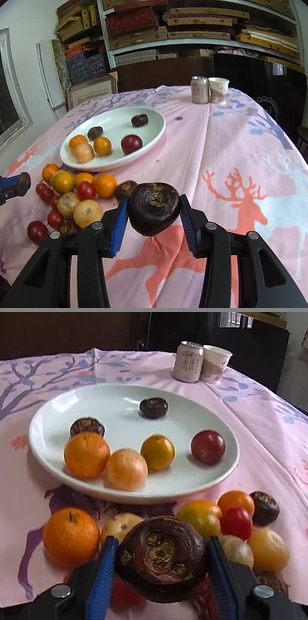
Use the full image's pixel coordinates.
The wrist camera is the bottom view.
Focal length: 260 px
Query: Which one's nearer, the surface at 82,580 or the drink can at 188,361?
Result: surface at 82,580
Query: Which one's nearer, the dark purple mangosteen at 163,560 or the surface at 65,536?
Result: dark purple mangosteen at 163,560
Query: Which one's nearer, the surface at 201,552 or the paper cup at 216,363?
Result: surface at 201,552
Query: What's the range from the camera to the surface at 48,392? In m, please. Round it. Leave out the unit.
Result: 0.43
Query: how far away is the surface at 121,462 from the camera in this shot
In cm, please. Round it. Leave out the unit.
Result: 24
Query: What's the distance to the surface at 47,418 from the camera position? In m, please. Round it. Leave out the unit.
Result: 0.30
